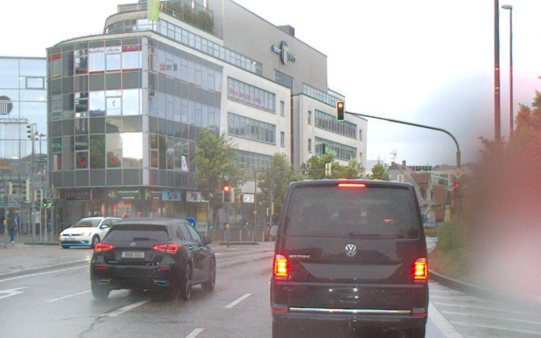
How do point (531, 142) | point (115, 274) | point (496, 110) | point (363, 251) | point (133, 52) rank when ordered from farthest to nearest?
point (133, 52) → point (496, 110) → point (531, 142) → point (115, 274) → point (363, 251)

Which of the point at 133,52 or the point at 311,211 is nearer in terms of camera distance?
the point at 311,211

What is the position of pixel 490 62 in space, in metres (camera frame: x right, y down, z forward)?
(7.25, -3.33, 31.40)

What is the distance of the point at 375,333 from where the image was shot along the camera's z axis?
1056cm

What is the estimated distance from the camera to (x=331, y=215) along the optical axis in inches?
422

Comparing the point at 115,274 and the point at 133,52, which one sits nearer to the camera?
the point at 115,274

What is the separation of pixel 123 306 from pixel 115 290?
0.78 meters

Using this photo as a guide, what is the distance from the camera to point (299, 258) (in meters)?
10.7

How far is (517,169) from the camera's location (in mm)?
19049

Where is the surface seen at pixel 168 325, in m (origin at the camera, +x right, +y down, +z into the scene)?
(-1.45, 2.12, 13.32)

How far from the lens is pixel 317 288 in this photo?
1065 centimetres

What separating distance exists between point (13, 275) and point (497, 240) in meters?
12.0

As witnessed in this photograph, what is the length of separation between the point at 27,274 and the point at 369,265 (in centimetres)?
1543

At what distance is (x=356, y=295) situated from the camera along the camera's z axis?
1058 cm

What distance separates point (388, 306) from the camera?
10.6 meters

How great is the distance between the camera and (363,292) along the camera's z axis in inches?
416

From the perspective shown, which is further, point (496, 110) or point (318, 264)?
point (496, 110)

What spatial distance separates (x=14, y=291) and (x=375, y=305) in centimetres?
1028

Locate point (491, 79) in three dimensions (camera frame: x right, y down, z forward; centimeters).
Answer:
(727, -282, 3141)

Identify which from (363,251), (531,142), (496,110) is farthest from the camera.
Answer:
(496,110)

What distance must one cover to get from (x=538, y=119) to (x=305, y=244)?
964 cm

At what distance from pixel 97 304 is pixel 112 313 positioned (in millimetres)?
1470

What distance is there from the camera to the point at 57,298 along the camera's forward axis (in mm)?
17266
